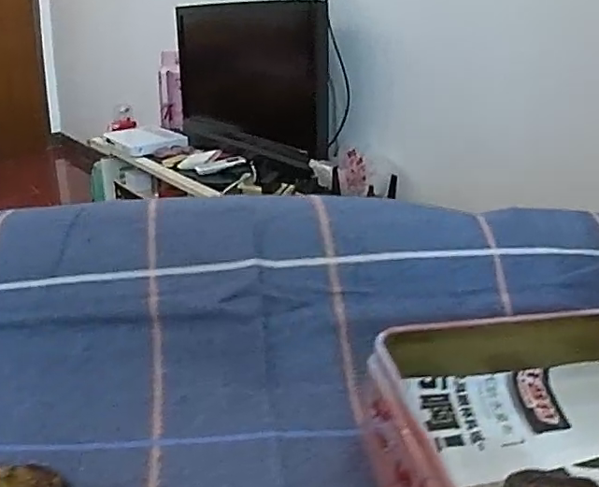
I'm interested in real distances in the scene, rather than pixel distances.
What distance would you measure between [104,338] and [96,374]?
1.9 centimetres

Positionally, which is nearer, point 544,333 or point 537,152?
point 544,333

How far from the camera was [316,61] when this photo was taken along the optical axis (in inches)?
58.33

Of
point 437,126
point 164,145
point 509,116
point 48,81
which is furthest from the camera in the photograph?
point 48,81

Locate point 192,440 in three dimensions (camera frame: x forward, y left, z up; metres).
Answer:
(0.225, 0.044, -0.082)

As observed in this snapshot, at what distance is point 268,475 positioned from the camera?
21.0cm

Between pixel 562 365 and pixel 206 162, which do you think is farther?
pixel 206 162

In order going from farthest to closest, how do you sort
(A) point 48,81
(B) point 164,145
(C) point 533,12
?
(A) point 48,81 → (B) point 164,145 → (C) point 533,12

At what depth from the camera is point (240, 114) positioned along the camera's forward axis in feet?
5.954

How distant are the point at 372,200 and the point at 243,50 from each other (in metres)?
1.513

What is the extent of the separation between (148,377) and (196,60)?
1.840 metres

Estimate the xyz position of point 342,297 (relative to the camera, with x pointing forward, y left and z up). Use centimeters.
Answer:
(28.1, -2.1, -2.6)

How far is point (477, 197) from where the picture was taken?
4.411 ft

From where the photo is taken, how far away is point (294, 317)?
273 millimetres

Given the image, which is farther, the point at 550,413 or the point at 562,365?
the point at 562,365

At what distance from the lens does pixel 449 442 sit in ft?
0.745

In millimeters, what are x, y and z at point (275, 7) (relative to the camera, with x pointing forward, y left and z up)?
(1547, 55, 682)

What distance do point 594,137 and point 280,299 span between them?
1.042 m

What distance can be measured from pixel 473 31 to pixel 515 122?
23.8cm

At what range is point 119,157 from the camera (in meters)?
2.089

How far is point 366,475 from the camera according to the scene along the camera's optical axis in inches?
8.46

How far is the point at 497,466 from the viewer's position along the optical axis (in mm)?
216

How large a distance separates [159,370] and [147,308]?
3.1 cm
